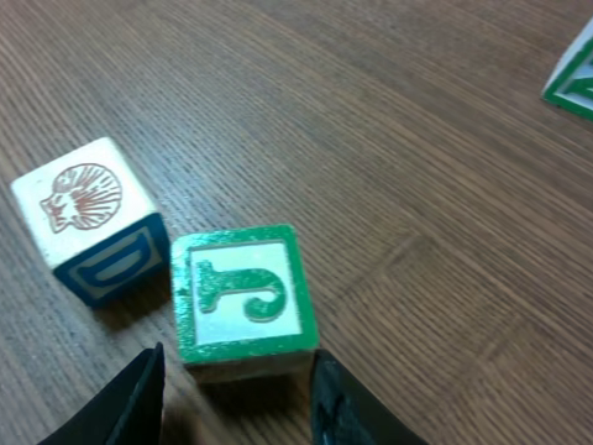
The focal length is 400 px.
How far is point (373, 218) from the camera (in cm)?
13.4
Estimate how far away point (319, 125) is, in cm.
15.4
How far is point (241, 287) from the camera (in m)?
0.090
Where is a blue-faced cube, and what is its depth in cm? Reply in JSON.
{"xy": [94, 220], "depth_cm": 10.0}
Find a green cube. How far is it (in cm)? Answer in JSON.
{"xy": [591, 87], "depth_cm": 14.5}
